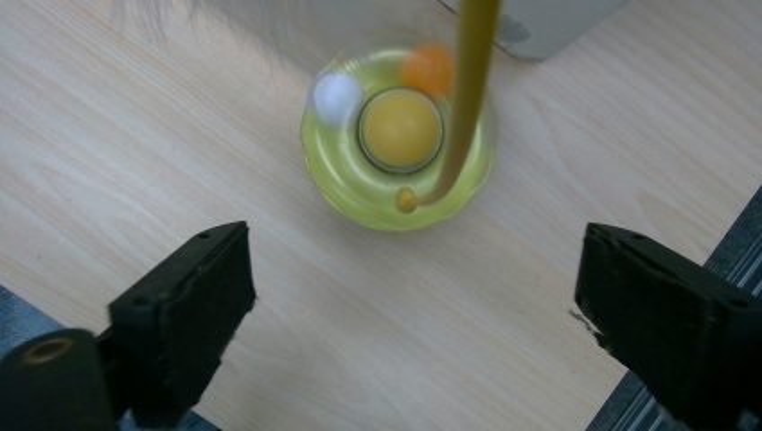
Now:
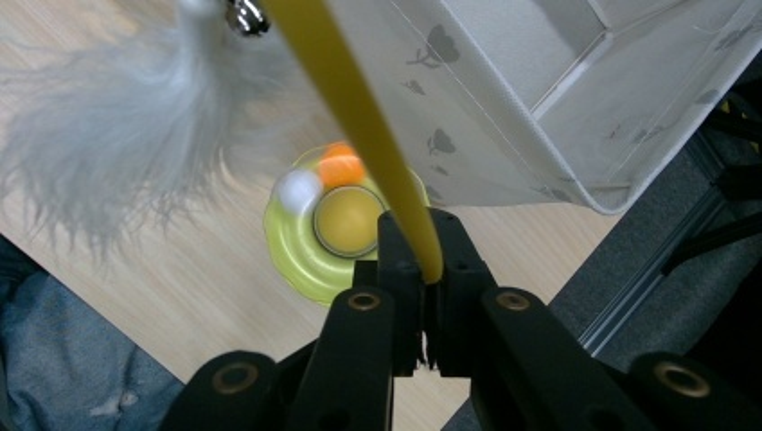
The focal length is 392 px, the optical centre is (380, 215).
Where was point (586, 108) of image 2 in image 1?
out of view
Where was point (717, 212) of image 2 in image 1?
out of view
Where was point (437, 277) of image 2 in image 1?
on the gripper
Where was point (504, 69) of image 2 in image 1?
out of view
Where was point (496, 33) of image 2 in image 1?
out of view
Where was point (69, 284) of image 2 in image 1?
out of view
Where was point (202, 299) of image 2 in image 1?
hidden
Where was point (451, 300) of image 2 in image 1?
on the gripper
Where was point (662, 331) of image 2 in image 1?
out of view
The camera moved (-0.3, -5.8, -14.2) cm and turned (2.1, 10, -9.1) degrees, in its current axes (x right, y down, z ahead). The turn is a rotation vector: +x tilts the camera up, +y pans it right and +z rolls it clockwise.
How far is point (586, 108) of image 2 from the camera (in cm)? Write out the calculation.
In image 1: out of view, so can't triangulate
Estimated depth: about 32.3 cm
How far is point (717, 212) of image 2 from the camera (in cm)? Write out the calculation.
In image 1: out of view, so can't triangulate
Estimated depth: about 126.6 cm
